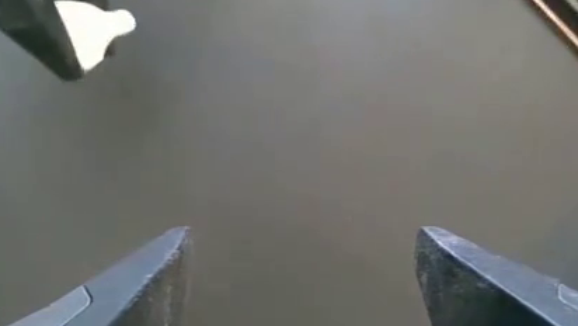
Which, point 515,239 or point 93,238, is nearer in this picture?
point 93,238

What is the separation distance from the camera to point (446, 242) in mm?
97

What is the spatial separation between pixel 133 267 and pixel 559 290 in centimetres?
7.2

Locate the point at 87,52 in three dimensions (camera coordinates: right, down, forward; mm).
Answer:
(-103, -56, 230)

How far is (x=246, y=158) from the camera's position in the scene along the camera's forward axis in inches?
13.20

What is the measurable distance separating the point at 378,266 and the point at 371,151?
0.289 ft

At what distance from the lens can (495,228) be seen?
35.5 centimetres

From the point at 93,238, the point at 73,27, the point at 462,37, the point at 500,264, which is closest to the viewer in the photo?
the point at 500,264

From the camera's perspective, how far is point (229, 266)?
309mm

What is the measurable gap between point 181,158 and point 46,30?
14.3 cm

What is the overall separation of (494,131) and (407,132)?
78 mm

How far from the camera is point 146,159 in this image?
32.2cm

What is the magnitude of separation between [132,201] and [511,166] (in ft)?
0.974

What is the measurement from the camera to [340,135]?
355 millimetres

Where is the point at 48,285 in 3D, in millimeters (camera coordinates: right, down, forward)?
(-154, 79, 284)

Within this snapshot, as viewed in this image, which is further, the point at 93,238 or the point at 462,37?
the point at 462,37

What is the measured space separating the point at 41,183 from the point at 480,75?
35.8 cm

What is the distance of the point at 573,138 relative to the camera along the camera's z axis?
0.396 m

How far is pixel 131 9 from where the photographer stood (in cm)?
35.9

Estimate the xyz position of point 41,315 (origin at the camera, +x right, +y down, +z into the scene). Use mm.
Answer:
(-35, 22, 63)

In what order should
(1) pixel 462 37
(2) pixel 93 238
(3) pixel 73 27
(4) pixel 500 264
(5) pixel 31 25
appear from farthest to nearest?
(1) pixel 462 37 > (2) pixel 93 238 > (3) pixel 73 27 > (5) pixel 31 25 > (4) pixel 500 264

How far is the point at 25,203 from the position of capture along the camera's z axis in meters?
0.297

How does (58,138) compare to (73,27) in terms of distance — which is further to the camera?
(58,138)
